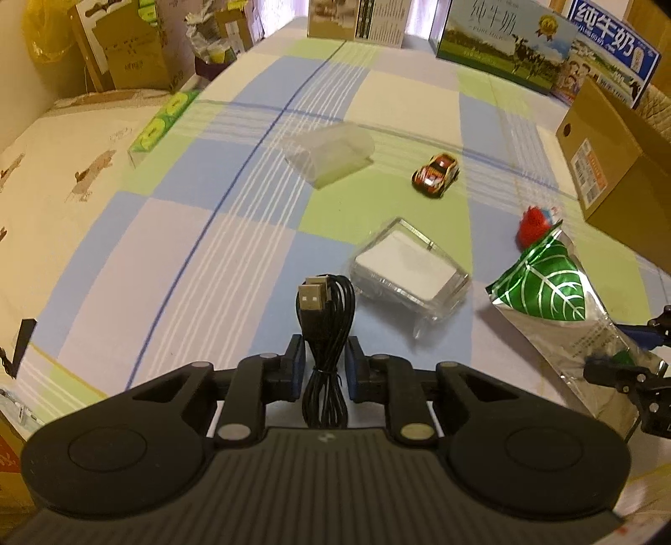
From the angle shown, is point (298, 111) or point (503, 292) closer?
point (503, 292)

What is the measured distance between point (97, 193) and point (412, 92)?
732 mm

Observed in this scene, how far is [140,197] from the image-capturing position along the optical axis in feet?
0.837

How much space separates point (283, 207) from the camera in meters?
0.259

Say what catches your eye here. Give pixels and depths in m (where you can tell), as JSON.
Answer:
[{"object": "empty-looking translucent plastic cover", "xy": [331, 153], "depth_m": 0.270}, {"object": "checked sheet", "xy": [235, 235], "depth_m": 0.240}, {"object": "coiled black USB cable", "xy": [325, 327]}, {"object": "brown cardboard box", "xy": [620, 164]}, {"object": "white block", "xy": [409, 268], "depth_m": 0.193}]

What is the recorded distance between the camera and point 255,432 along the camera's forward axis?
0.197ft

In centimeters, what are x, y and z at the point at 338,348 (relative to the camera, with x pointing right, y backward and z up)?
(0.5, -14.9, -4.0)

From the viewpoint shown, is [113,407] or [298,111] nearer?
[113,407]

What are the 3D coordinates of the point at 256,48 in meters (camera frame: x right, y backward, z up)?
(-0.124, -0.443, 0.386)

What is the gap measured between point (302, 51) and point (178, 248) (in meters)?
0.416

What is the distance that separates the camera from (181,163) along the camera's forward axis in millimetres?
281

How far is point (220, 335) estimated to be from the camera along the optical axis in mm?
197

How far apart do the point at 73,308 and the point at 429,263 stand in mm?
277

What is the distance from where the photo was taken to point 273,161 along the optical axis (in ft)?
0.948

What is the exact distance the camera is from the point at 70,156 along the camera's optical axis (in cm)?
69.2

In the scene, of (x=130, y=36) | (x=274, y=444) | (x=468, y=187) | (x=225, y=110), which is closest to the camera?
(x=274, y=444)

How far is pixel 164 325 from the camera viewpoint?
0.644 feet

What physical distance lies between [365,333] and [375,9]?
1.806 feet
